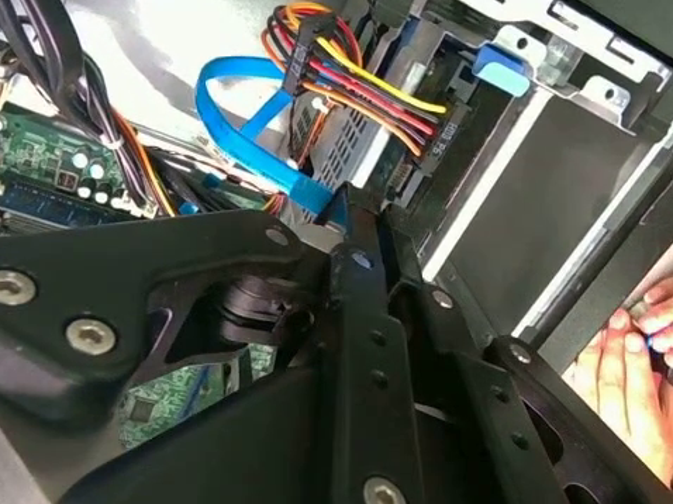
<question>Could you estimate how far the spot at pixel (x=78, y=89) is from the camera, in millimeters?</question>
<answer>226 millimeters</answer>
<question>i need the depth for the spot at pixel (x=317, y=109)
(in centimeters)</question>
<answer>24.9 centimeters</answer>
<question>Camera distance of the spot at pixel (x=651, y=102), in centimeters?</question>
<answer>17.0 centimeters</answer>
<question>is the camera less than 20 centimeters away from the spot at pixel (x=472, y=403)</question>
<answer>yes</answer>
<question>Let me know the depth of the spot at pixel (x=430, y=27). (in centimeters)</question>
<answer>18.2 centimeters</answer>
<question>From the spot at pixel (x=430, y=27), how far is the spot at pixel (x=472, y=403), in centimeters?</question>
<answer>13.4 centimeters</answer>
